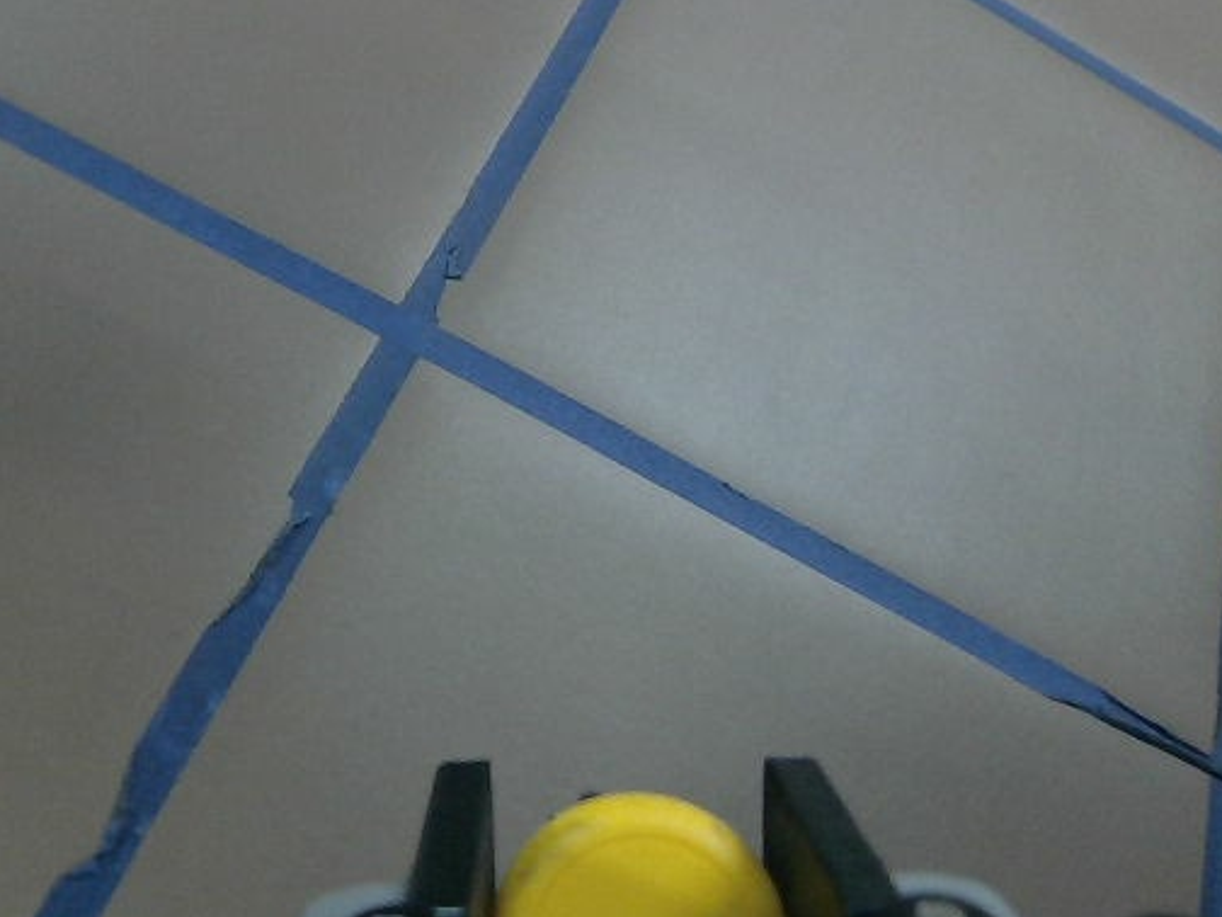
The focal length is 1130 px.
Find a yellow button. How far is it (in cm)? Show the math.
Pixel: (638, 901)
Endpoints: (500, 898), (777, 898)
Span in pixels = 777 - 500 = 277 px
Actual span ≈ 3.0 cm
Distance = focal length × actual span / span in pixels = 1130 × 3.0 / 277 = 12.2 cm
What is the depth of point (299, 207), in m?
0.275
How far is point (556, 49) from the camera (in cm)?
32.5
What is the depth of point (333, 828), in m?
0.220
